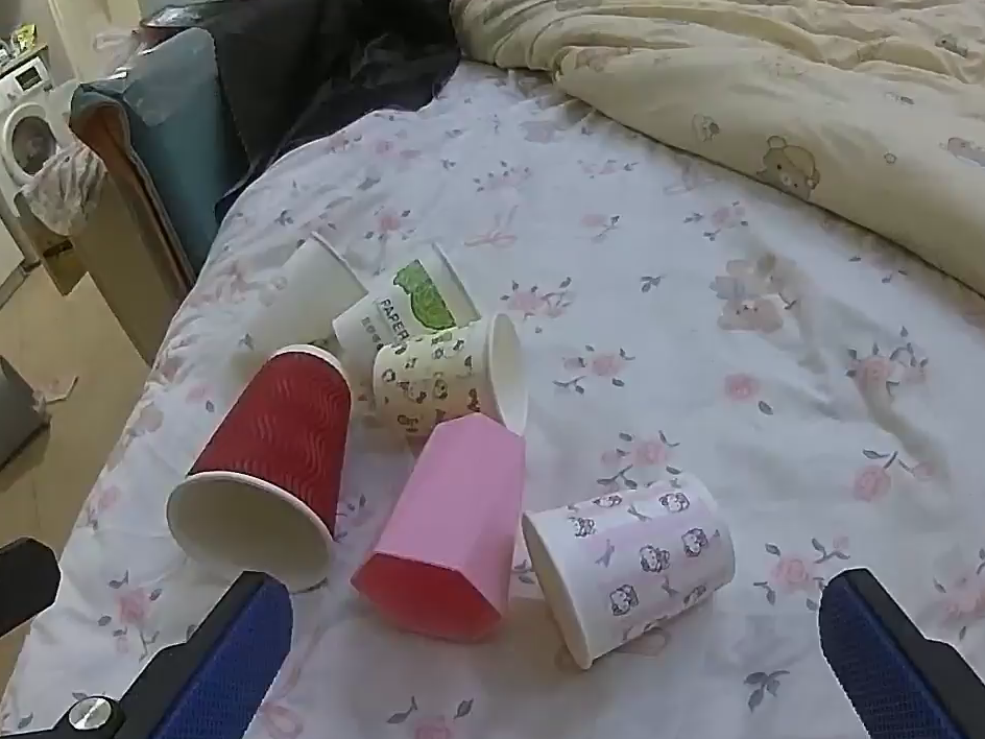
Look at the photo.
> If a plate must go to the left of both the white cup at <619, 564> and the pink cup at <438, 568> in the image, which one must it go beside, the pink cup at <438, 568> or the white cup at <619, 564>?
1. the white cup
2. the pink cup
2
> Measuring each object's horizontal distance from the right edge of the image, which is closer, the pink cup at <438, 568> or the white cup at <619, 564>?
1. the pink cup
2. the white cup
2
